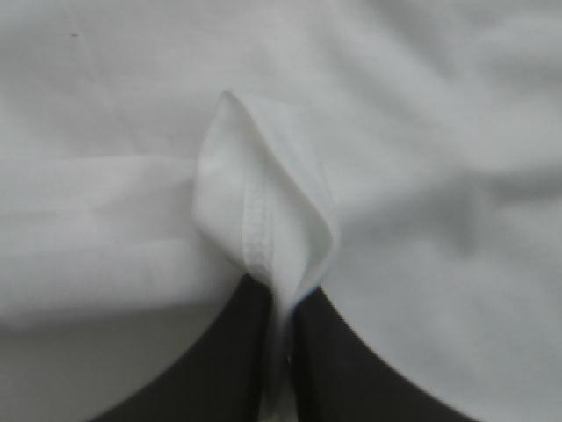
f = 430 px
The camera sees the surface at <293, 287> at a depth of 11 cm.
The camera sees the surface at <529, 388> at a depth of 16 cm.
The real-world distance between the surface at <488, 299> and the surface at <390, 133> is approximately 7 cm.
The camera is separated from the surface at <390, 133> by 16 cm.
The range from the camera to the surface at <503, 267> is 16 cm.
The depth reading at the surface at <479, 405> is 16 cm.
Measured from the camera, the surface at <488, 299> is 16 cm away.
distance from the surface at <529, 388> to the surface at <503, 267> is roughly 5 cm
